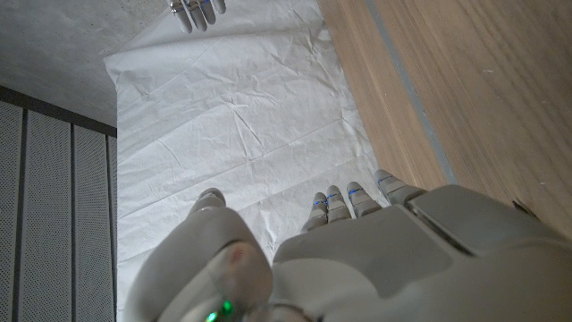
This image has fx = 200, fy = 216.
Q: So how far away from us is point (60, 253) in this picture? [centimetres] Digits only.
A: 102.0
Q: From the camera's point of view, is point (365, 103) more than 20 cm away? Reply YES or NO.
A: YES.
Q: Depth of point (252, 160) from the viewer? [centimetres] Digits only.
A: 58.3
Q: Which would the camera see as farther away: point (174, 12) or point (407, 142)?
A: point (407, 142)
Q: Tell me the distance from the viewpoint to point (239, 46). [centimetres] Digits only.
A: 64.9
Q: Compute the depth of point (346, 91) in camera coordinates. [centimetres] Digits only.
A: 56.3
